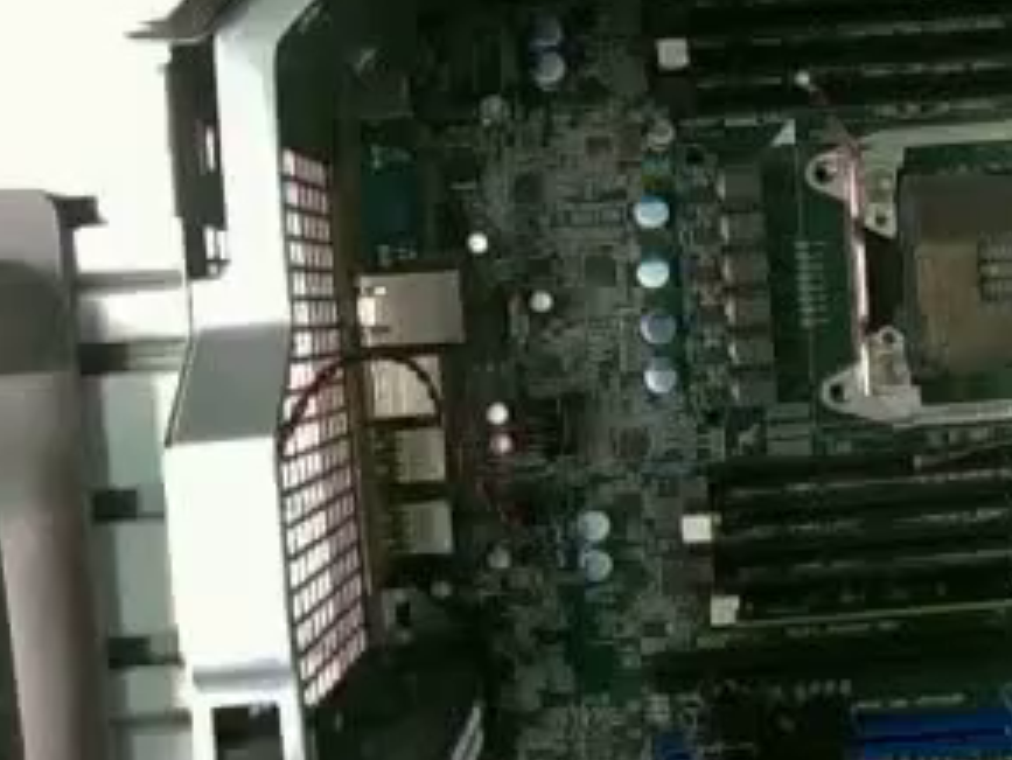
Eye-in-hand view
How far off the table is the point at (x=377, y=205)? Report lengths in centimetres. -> 2.5cm
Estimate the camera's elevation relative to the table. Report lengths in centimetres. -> 36.8cm
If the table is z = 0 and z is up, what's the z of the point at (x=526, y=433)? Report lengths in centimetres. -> 1.8cm
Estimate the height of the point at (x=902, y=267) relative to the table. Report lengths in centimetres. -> 1.6cm
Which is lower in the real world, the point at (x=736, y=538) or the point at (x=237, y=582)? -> The point at (x=736, y=538)
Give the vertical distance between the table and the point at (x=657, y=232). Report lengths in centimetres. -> 1.6cm
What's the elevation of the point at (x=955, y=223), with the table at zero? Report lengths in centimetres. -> 1.5cm
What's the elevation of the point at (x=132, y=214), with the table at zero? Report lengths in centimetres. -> 0.0cm
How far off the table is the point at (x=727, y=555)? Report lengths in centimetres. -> 2.4cm
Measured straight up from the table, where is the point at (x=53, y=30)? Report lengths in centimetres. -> 0.0cm
